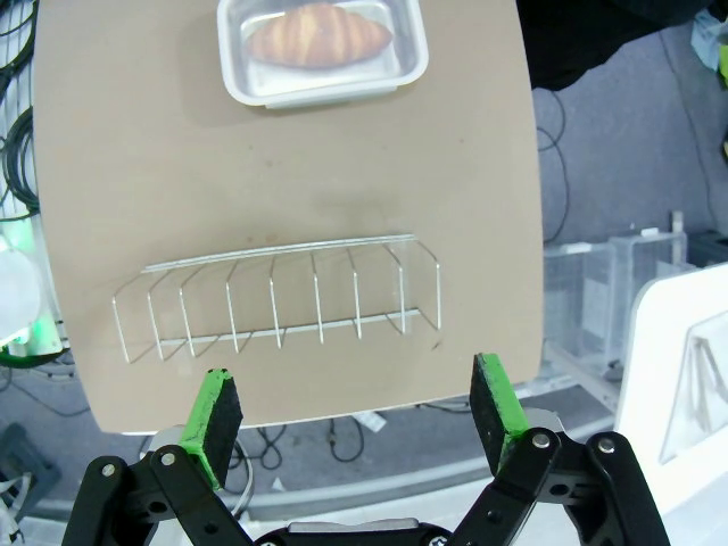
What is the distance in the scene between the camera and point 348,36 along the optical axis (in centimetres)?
35.3

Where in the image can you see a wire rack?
(279,298)

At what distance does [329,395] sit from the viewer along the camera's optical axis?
0.475m

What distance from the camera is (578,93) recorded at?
1326 mm

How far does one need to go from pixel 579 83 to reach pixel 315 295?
146.1 centimetres

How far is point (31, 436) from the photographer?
134.1cm

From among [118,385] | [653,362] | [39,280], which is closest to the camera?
[118,385]

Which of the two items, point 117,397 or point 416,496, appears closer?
point 117,397

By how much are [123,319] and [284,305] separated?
7.74 inches

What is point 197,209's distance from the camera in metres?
0.412

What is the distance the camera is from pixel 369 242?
1.443ft

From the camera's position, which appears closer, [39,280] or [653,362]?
[39,280]

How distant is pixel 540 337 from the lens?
497 mm

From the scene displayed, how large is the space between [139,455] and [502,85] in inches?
69.25

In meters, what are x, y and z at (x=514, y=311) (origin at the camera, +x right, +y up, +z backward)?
(0.184, -0.039, -0.483)

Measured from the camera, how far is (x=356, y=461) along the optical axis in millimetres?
1552

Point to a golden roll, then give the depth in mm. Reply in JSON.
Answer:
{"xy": [320, 38], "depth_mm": 346}

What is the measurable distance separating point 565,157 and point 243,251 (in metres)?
1.360

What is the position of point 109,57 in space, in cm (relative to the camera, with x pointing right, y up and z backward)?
(-29.0, 25.3, -35.8)
